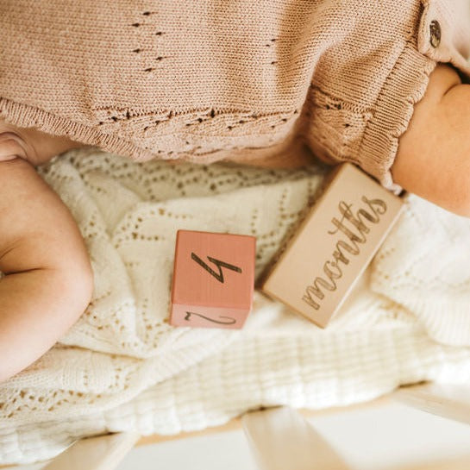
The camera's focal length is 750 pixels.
* **the wooden milestone block at x=333, y=244 actual length:** 3.1 inches
* **width of the pink wooden block at x=212, y=279 in scene:** 1.5 inches
* **the pink wooden block at x=212, y=279 camera depth:** 13.9 inches
* **the wooden milestone block at x=333, y=244 depth estimate:** 15.1 inches
